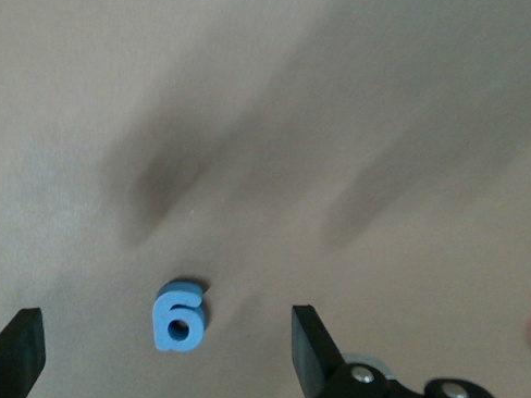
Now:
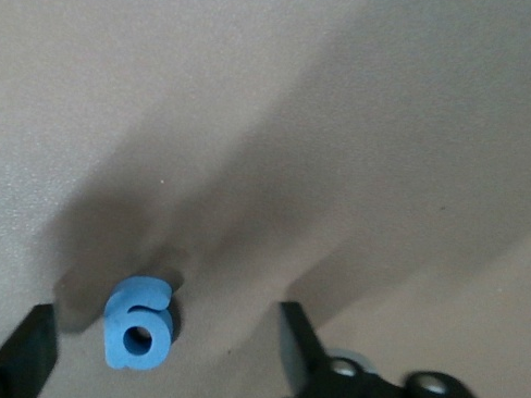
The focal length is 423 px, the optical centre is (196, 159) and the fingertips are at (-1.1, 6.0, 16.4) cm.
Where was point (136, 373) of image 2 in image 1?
[178, 354]
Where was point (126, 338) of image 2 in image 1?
[170, 328]
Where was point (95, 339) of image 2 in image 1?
[146, 329]
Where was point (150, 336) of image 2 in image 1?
[188, 326]
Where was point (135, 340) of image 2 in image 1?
[176, 330]
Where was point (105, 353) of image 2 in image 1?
[154, 340]
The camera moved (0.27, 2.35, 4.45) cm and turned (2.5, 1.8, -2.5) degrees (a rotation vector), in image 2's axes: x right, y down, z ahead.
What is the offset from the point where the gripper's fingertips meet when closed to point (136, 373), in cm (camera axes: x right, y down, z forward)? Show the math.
Match in image 1: (178, 354)
Lens distortion: small
Corrected for the turn = (178, 354) rotated by (-2.5, -1.8, 2.5) degrees = (155, 376)
Shift in x = 155 − 136 = 19 px
Pixels from centre = 155 − 196 = -41 px
Depth = (focal length × move right − pixels from centre × move ahead) ÷ shift = (423 × 0.27 − (-41) × 4.45) ÷ 19 = (114.21 − (-182.45)) ÷ 19 = 296.66 ÷ 19 = 15.6 cm
Right of the camera = (x − centre x) × depth ÷ focal length = (136 − 196) × 15.6 ÷ 423 = -2.2 cm
Down from the camera = (y − centre y) × depth ÷ focal length = (373 − 159) × 15.6 ÷ 423 = 7.9 cm
Offset = (right, down, depth) − fingertips = (-2.2, 7.9, 15.6) − (-1.1, 6.0, 16.4) = (-1.1, 1.9, -0.8) cm
Is that point where the fingertips would close? no
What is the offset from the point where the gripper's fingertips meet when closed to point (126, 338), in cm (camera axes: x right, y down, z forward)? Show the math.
Match in image 1: (170, 328)
Lens distortion: small
Corrected for the turn = (170, 328) rotated by (-2.5, -1.8, 2.5) degrees = (148, 349)
Shift in x = 148 − 126 = 22 px
Pixels from centre = 148 − 196 = -48 px
Depth = (focal length × move right − pixels from centre × move ahead) ÷ shift = (423 × 0.27 − (-48) × 4.45) ÷ 22 = (114.21 − (-213.6)) ÷ 22 = 327.81 ÷ 22 = 14.9 cm
Right of the camera = (x − centre x) × depth ÷ focal length = (126 − 196) × 14.9 ÷ 423 = -2.5 cm
Down from the camera = (y − centre y) × depth ÷ focal length = (338 − 159) × 14.9 ÷ 423 = 6.3 cm
Offset = (right, down, depth) − fingertips = (-2.5, 6.3, 14.9) − (-1.1, 6.0, 16.4) = (-1.4, 0.3, -1.5) cm
Is that point where the fingertips would close? yes
